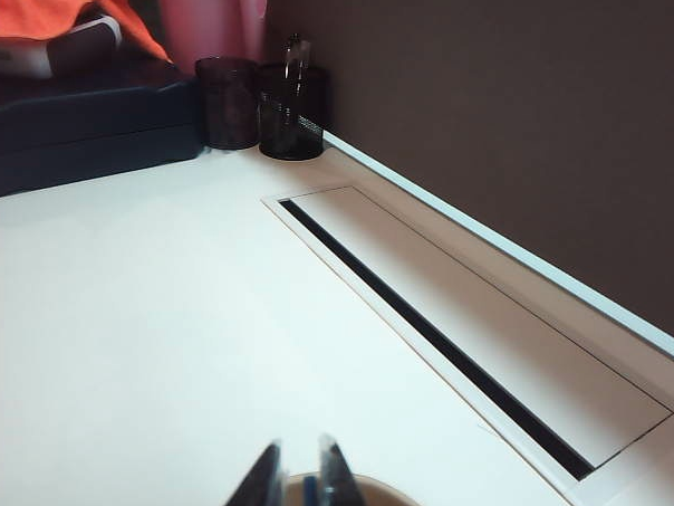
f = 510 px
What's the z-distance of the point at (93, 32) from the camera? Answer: 58.4 cm
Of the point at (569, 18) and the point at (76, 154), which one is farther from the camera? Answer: the point at (76, 154)
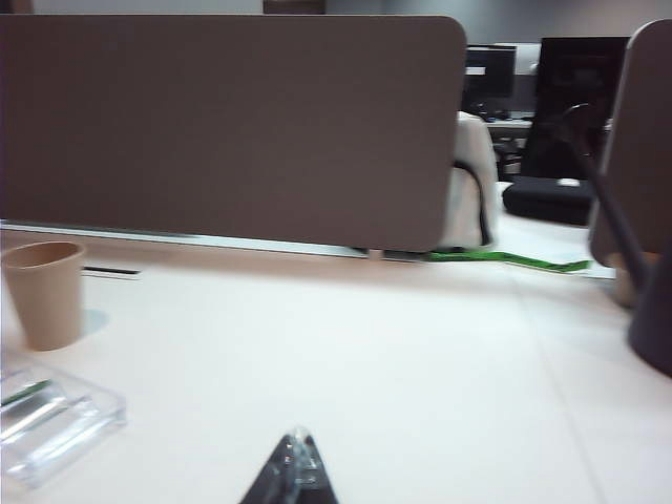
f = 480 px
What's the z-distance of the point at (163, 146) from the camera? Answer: 72.7 cm
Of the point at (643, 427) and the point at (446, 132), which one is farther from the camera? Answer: the point at (446, 132)
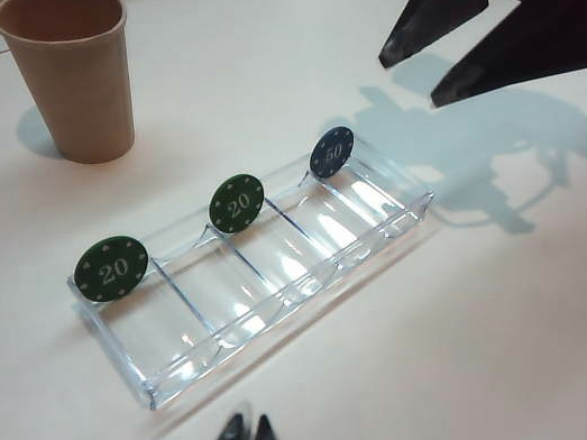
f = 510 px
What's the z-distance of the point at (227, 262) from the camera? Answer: 30.0 cm
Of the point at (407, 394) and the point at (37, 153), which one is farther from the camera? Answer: the point at (37, 153)
